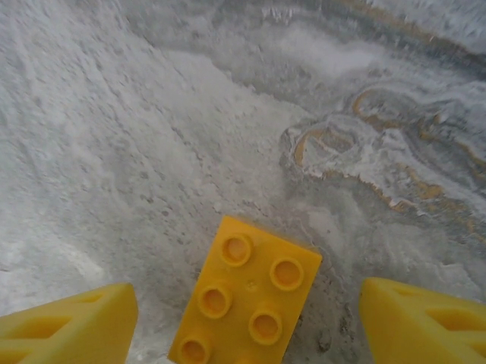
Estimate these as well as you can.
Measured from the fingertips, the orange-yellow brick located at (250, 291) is 8 mm away.
